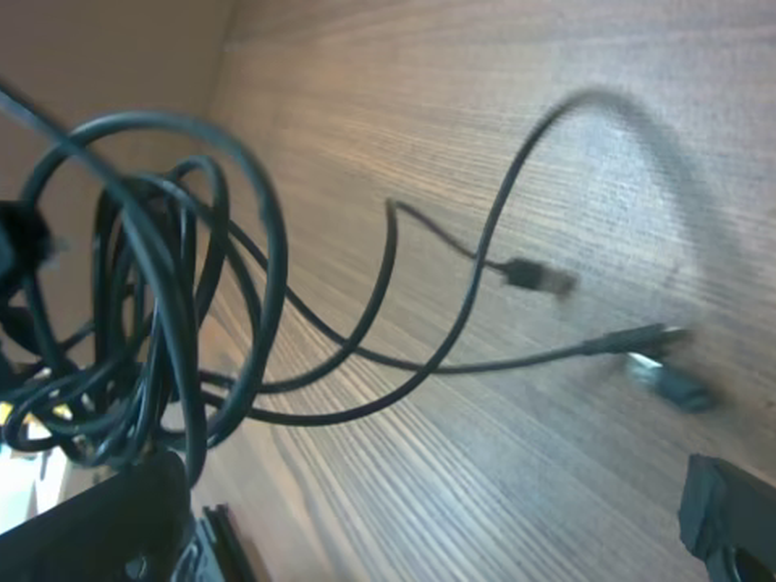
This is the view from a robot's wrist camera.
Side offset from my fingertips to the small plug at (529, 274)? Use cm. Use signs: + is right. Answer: 4.3
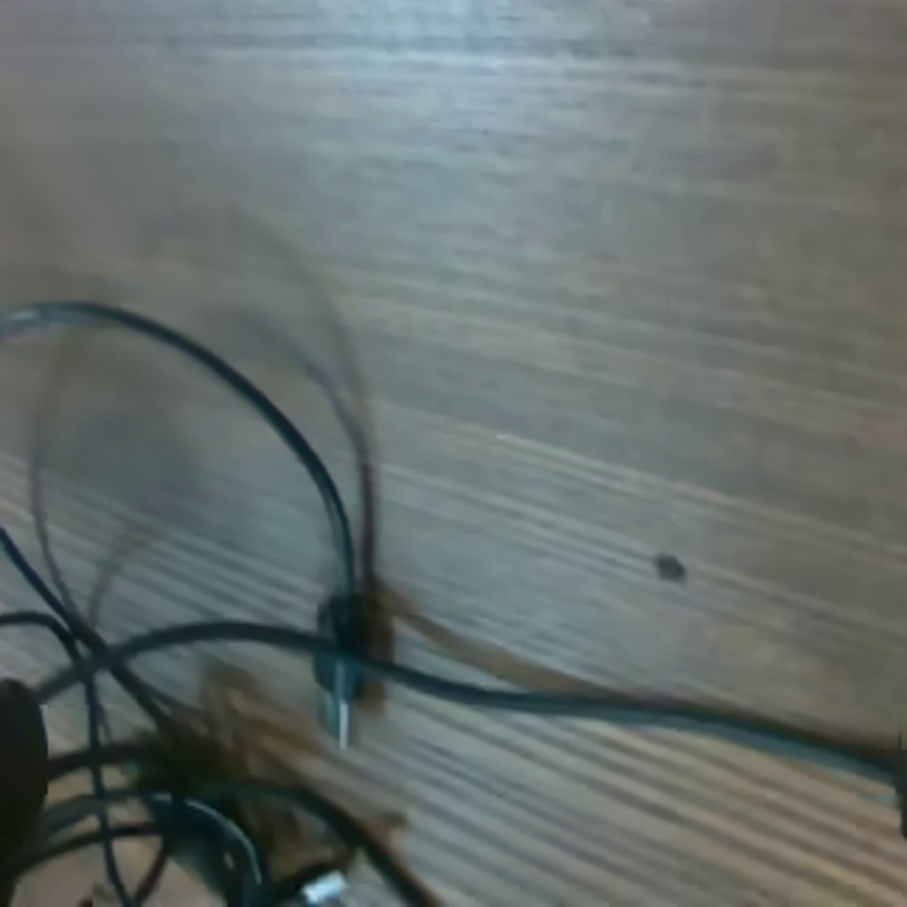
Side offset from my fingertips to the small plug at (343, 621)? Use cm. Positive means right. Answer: -3.2
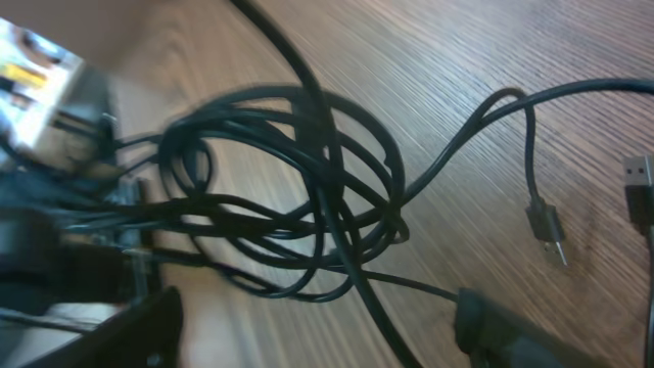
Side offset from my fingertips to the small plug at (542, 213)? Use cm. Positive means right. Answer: 11.3
